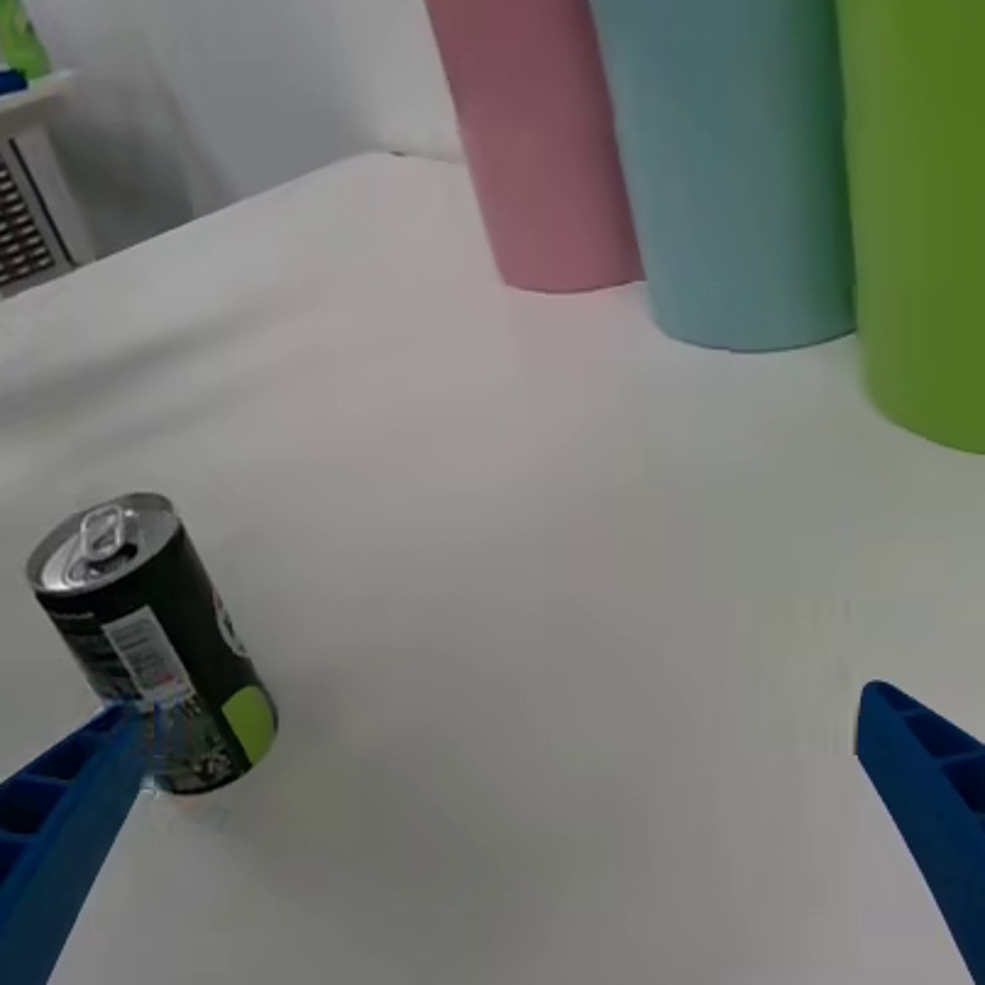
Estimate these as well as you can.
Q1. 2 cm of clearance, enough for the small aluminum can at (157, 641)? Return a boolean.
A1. false

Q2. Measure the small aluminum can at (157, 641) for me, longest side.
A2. ~11.3 cm

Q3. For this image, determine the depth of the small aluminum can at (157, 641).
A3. ~31.9 cm

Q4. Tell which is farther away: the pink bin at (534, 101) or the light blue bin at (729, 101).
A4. the pink bin

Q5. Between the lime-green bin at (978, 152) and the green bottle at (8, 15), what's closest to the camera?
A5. the lime-green bin

